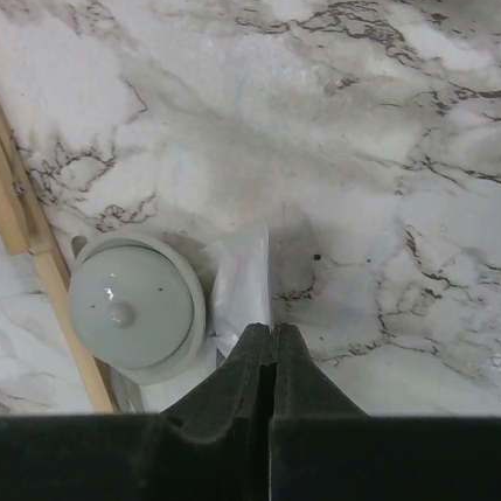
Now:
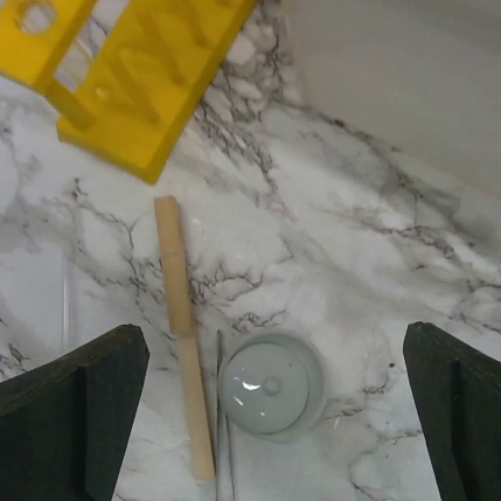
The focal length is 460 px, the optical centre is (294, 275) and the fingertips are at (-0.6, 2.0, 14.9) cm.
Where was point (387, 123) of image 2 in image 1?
out of view
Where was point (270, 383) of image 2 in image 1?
[114, 313]
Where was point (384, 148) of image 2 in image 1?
out of view
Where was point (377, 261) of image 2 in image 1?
[273, 87]
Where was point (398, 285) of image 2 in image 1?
[312, 125]
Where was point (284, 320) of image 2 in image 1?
[156, 209]
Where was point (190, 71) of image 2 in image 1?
out of view
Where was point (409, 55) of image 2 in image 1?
out of view
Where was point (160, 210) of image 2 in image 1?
out of view
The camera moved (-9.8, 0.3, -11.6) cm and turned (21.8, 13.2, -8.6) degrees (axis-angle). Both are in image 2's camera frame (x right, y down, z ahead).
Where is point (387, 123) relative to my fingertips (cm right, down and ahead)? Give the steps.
Same point in image 1: out of view, so can't triangulate
Estimated depth ≈ 27.2 cm
Right of the camera = (x - centre x) * depth / focal length = (387 - 294) * 27.2 / 460 = 5.5 cm
Down from the camera = (y - centre y) * depth / focal length = (123 - 275) * 27.2 / 460 = -9.0 cm
Offset = (right, down, depth) - fingertips = (5.5, -9.0, 27.2) - (-0.6, 2.0, 14.9) = (6.1, -11.0, 12.3) cm
If I closed now, would that point be between the fingertips? no
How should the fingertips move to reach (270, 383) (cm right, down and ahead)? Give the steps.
Same point in image 1: (114, 313)
Lens distortion: small
Without the rotation = (114, 313) rotated by (-21.8, -13.2, 8.6) degrees = (-73, 479)
Disparity in x = -73 - 270 = -343 px
Pixels from centre = -73 - 294 = -367 px
Depth = (focal length * move right - pixels from centre * move ahead) / disparity = (460 * (-9.8) - (-367) * (-11.6)) / (-343) = (-4508 - 4257.2) / (-343) = -8765.2 / (-343) = 25.6 cm
Right of the camera = (x - centre x) * depth / focal length = (270 - 294) * 25.6 / 460 = -1.3 cm
Down from the camera = (y - centre y) * depth / focal length = (383 - 275) * 25.6 / 460 = 6.0 cm
Offset = (right, down, depth) - fingertips = (-1.3, 6.0, 25.6) - (-0.6, 2.0, 14.9) = (-0.7, 4.0, 10.7) cm
If I closed now, would that point be between the fingertips? no
